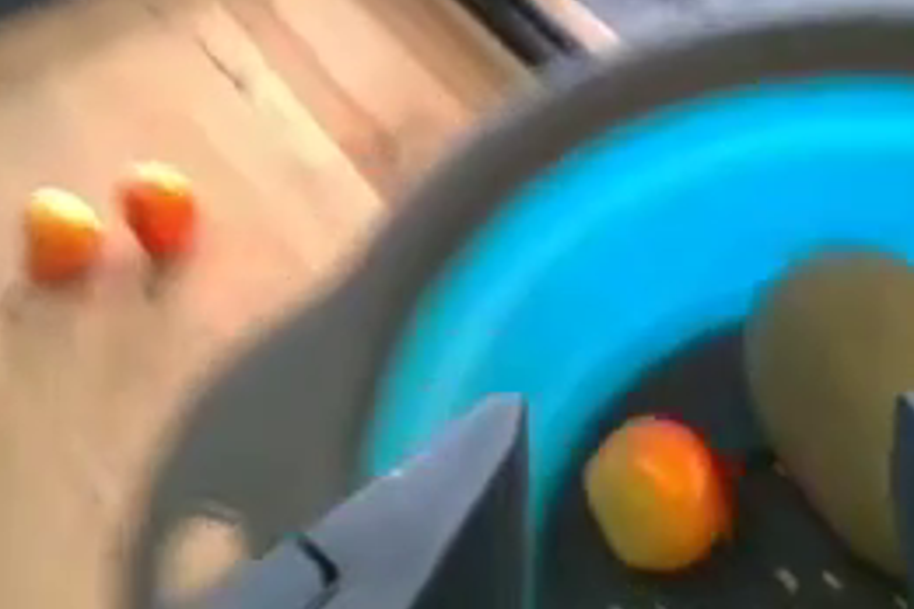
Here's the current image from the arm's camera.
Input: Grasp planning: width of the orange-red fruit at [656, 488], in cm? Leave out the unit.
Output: 3.0
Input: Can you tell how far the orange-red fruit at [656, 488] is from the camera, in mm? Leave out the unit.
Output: 227
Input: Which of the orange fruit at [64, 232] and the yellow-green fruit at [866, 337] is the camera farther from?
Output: orange fruit
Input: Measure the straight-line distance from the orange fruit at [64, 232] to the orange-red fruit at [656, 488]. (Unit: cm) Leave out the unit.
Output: 33.1
